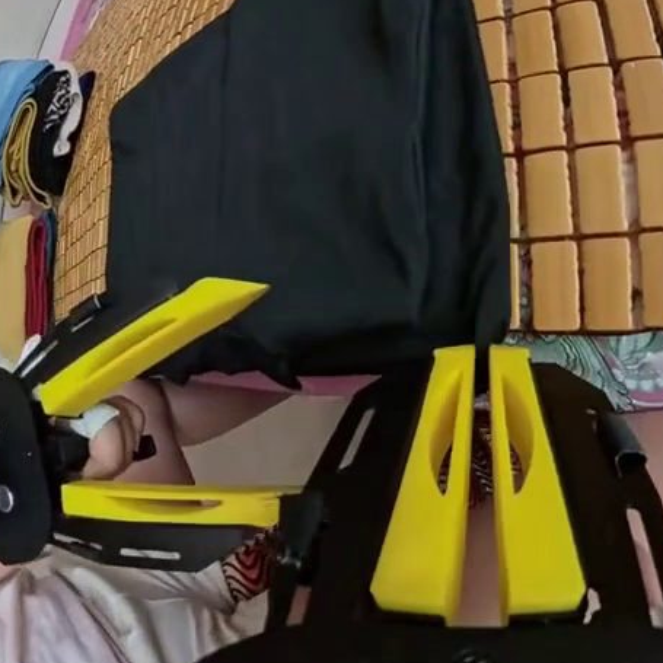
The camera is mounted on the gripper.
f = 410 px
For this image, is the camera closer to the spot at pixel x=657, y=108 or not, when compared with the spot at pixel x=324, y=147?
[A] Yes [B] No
[A] Yes

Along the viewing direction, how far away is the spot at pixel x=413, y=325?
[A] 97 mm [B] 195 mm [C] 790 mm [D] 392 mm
[B] 195 mm

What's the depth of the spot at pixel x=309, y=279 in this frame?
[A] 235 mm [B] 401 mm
[A] 235 mm

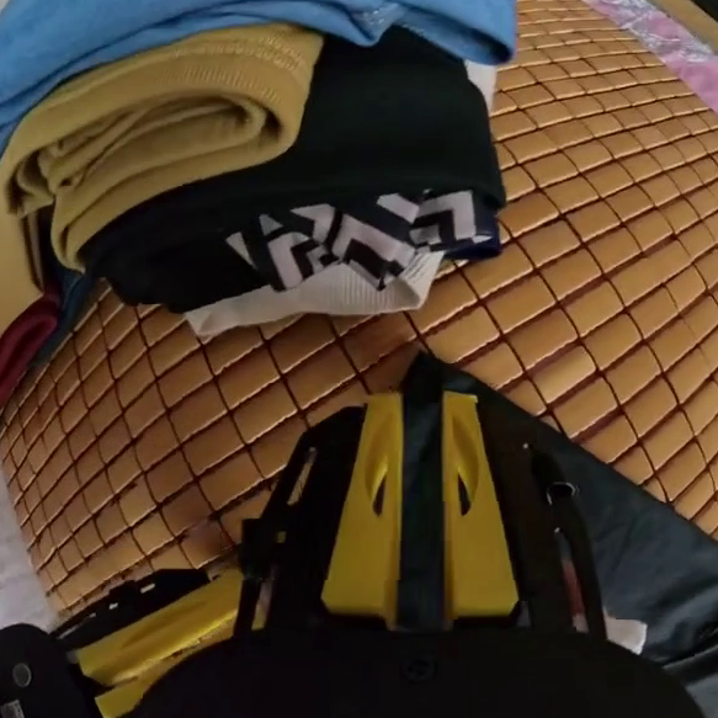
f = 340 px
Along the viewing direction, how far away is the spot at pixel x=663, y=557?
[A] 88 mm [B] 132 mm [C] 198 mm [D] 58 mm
[B] 132 mm

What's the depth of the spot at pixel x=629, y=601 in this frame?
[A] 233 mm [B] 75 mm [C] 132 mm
[C] 132 mm

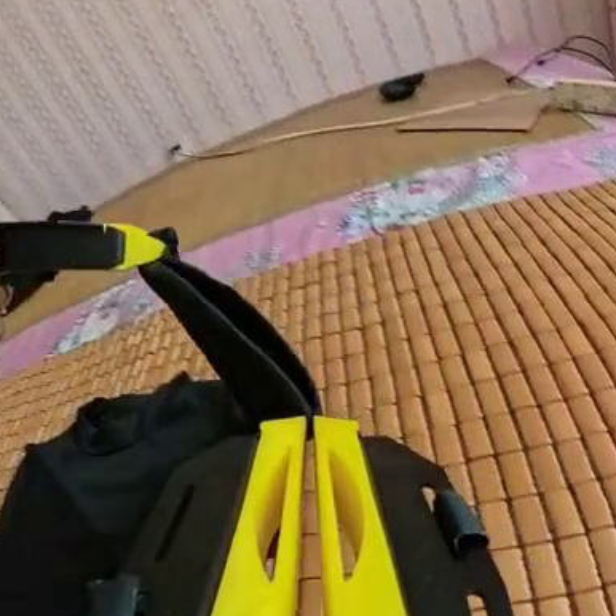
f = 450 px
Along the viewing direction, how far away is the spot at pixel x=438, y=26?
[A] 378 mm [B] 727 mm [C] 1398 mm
[C] 1398 mm

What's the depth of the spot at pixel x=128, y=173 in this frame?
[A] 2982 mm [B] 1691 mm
[B] 1691 mm

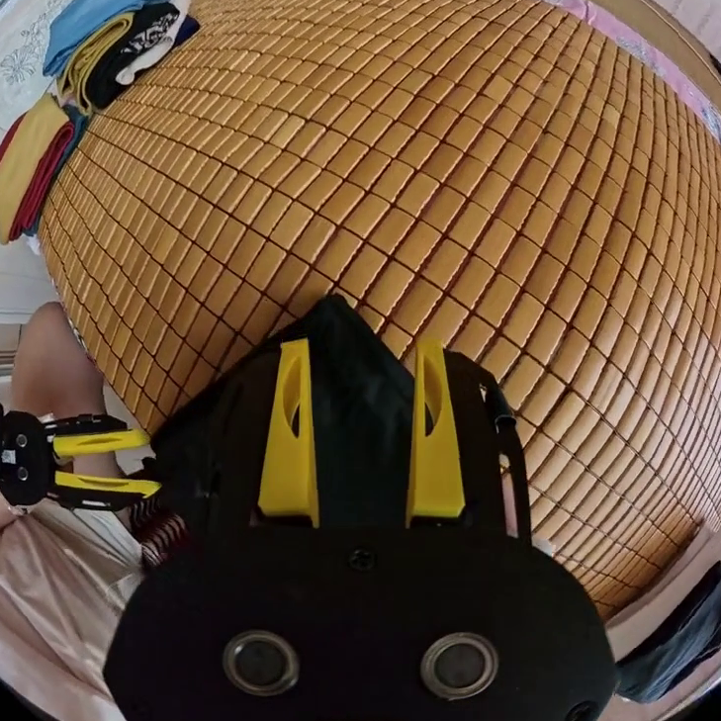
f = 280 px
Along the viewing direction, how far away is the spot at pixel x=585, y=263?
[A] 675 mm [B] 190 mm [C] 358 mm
[B] 190 mm

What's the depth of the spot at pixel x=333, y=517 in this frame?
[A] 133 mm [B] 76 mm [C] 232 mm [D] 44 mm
[C] 232 mm

